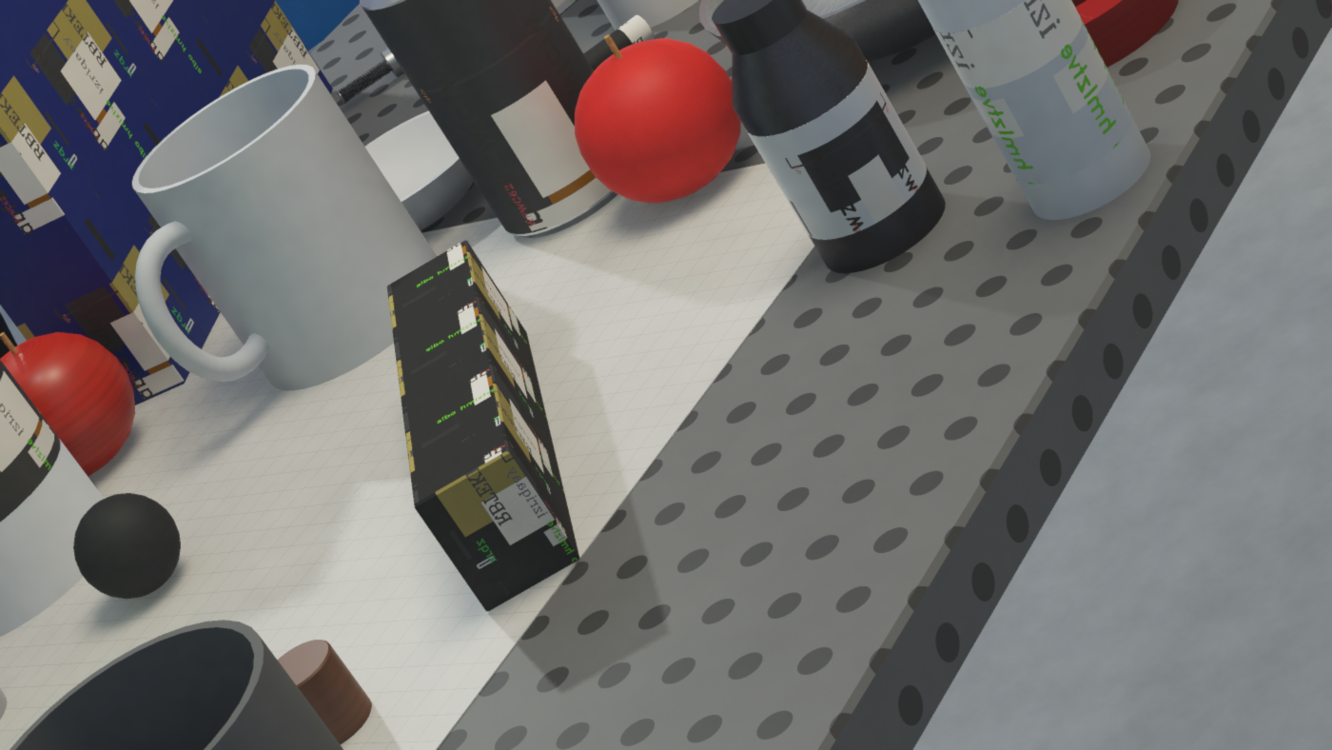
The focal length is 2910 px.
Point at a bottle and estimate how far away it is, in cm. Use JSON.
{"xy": [827, 133], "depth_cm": 98.7}
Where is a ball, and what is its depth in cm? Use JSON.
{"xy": [127, 545], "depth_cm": 107.8}
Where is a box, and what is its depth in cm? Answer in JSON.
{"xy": [478, 429], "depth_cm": 95.1}
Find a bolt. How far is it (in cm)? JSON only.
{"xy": [371, 76], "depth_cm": 147.3}
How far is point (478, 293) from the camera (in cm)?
105.2
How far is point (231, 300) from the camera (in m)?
1.178
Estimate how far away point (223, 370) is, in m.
1.170
